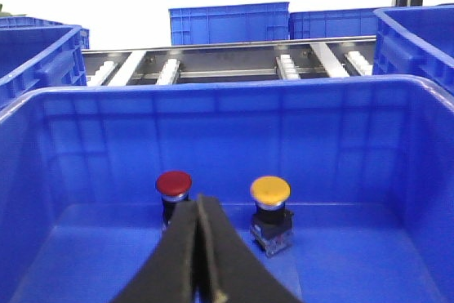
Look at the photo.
**Question:** If the picture were gradually cropped from its right side, which of the yellow button @ (269, 189) or the red button @ (173, 184) would survive longer?
**Answer:** the red button

**Question:** If a robot asked for the rightmost of the yellow button @ (269, 189) and the red button @ (173, 184) picked the yellow button @ (269, 189), did it make a mistake?
**Answer:** no

